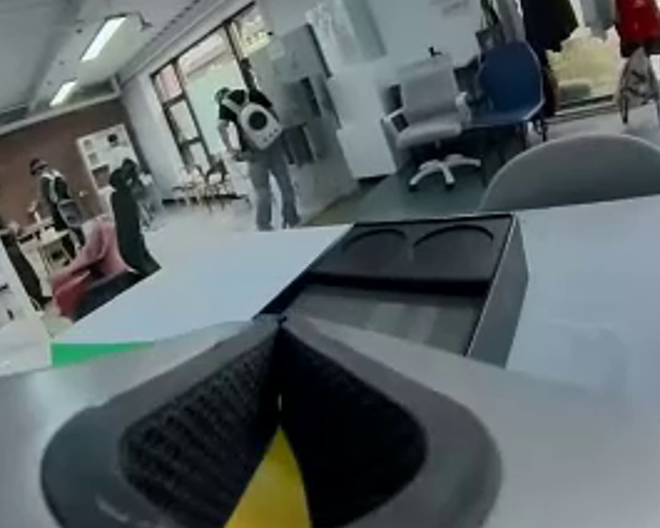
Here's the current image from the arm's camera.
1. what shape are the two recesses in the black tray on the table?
Round, like circles
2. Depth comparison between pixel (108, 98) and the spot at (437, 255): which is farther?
Pixel (108, 98)
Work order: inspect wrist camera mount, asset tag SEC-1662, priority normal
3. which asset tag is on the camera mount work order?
SEC-1662
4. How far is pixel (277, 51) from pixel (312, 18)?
0.50m
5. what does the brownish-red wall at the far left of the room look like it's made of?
It looks like brick.
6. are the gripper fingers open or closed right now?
They look closed, with the tips meeting.
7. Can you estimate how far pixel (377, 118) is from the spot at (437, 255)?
2.93m
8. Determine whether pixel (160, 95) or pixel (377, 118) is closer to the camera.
Pixel (377, 118)
